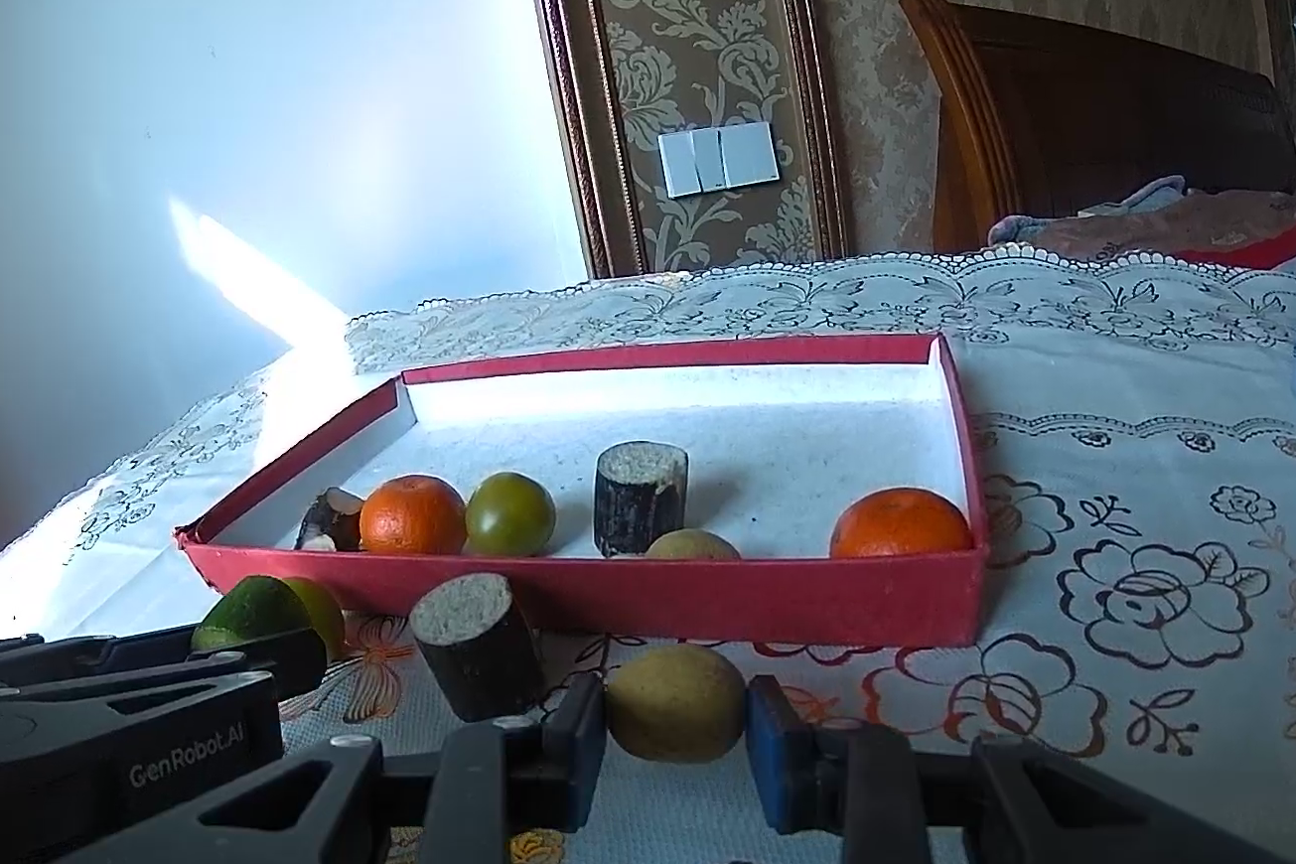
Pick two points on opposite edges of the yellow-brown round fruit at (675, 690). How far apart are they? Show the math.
True size ≈ 2.3 cm
Opposite edges: (675, 645), (675, 762)
Size in pixels = 762 − 645 = 117 px
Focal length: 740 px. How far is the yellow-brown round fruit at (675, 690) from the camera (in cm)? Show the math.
Depth = focal length × true size / size in pixels = 740 × 2.3 / 117 = 14.5 cm
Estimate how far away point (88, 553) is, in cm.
36.9
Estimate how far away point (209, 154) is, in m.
0.726
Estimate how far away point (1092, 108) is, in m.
1.133
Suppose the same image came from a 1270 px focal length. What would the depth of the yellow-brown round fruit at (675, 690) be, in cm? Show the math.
Depth = focal length × true size / size in pixels = 1270 × 2.3 / 117 = 25.0 cm
